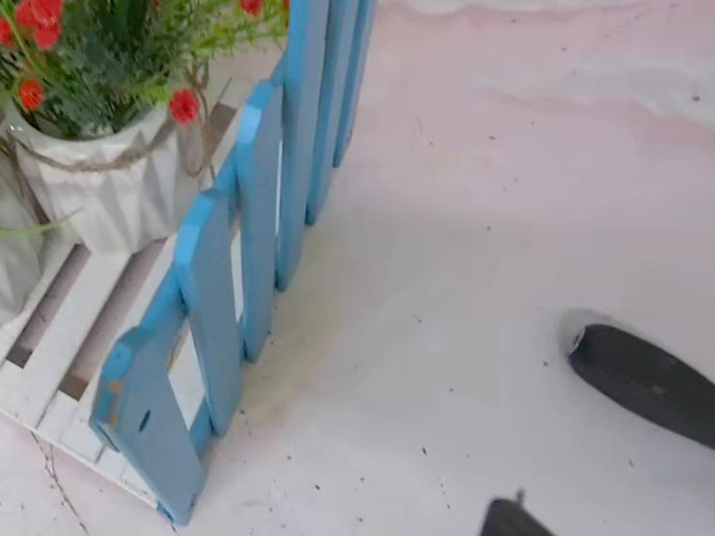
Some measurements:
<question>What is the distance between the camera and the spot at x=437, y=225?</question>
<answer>14.2in.</answer>
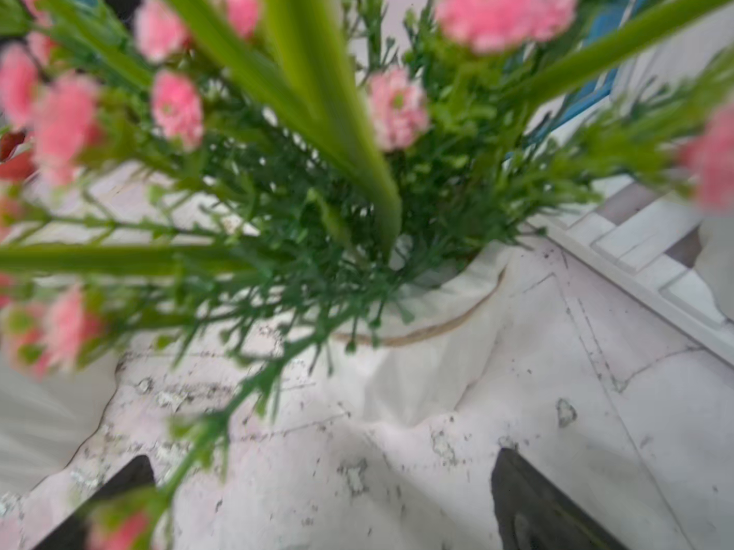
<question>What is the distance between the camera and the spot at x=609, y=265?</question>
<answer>6.9in.</answer>
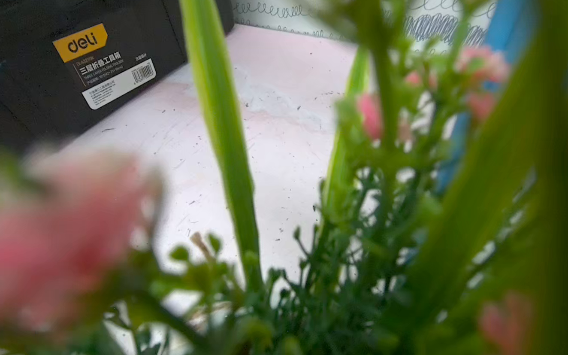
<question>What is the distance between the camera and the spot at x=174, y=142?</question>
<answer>11.2in.</answer>
